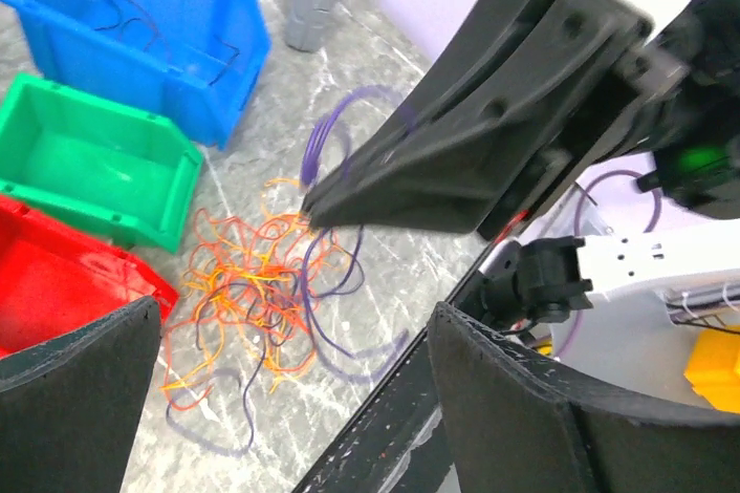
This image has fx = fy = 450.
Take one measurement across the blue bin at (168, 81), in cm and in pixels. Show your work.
Actual span ≈ 23.4 cm
Opposite edges: (43, 74), (259, 74)
Span in the image = 259 - 43 = 216 px
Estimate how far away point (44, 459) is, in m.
0.085
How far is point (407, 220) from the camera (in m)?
0.197
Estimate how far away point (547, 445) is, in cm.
7.3
